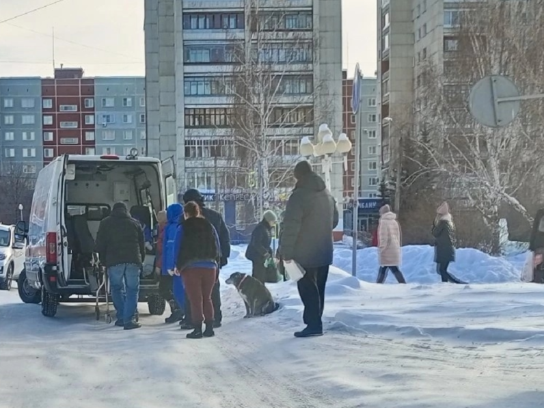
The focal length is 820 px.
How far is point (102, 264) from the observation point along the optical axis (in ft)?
38.2

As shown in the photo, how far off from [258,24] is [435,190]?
12304 mm

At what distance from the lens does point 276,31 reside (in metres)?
42.2

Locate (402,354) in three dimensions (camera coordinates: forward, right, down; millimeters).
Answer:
(7516, 1201, 1380)

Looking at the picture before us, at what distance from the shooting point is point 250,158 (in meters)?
40.0

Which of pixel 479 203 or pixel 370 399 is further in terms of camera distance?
pixel 479 203

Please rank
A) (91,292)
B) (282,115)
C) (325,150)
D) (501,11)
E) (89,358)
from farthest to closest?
(282,115)
(501,11)
(325,150)
(91,292)
(89,358)

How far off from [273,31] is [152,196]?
2935 cm

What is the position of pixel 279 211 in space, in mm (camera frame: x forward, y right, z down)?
(40260, 352, 368)

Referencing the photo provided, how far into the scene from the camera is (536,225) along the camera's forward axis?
14.3m

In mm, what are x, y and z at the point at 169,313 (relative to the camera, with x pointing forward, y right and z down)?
(14072, -1750, 1862)

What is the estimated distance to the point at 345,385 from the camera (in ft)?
20.6

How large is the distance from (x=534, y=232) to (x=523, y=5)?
22181mm

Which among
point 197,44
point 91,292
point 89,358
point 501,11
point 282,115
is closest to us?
point 89,358

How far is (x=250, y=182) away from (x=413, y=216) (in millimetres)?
9336

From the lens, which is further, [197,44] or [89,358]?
[197,44]

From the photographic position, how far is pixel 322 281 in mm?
9112

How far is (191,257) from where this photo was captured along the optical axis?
33.4 feet

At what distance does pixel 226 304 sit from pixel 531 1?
972 inches

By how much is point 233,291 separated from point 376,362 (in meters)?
8.04

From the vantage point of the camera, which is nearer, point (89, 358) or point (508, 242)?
point (89, 358)

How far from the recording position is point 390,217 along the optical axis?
17.7 metres

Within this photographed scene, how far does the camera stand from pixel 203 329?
1099 centimetres
